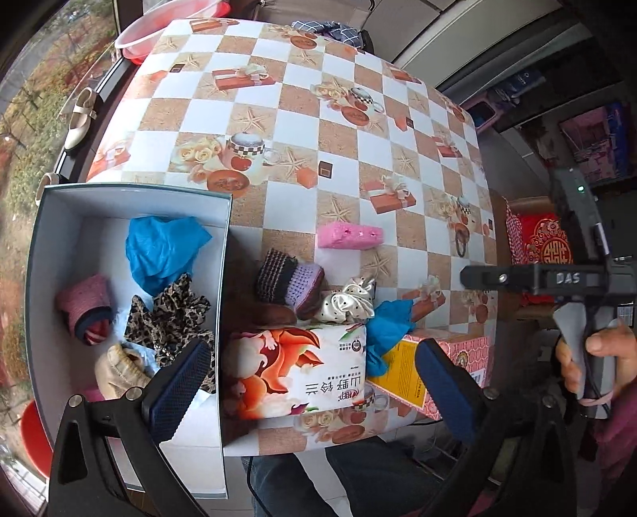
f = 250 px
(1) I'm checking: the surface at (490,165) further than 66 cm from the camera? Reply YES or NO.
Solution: YES.
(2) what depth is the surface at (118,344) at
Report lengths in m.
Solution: Roughly 0.186 m.
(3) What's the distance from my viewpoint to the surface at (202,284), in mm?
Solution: Roughly 252 mm.
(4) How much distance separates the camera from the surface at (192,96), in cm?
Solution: Roughly 25.5 cm.
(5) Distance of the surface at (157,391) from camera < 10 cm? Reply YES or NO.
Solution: YES.
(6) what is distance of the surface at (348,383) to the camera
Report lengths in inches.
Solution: Roughly 9.3 in.
